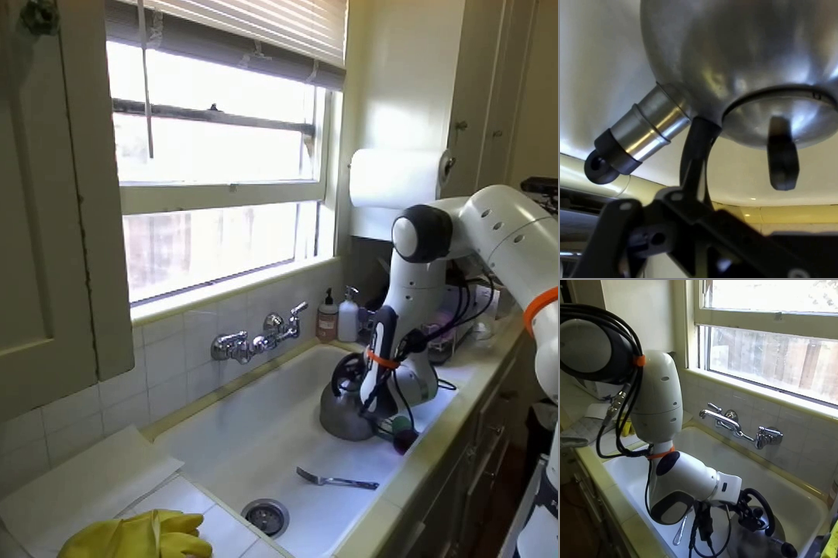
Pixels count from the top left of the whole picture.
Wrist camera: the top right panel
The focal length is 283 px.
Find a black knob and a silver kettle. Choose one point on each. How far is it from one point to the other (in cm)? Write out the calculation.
Black knob: pixel (783, 166), depth ~ 16.0 cm
Silver kettle: pixel (778, 42), depth ~ 13.4 cm
Gap in the image plane ~ 6.2 cm
Depth gap = 16.0 - 13.4 = 2.6 cm
Total distance = sqrt(gap in the image plane**2 + depth gap**2) = sqrt(6.2**2 + 2.6**2) = 6.7 cm
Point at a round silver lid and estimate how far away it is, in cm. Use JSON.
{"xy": [743, 119], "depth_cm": 16.2}
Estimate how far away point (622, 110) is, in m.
0.245
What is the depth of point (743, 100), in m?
0.155
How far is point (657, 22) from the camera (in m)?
0.152
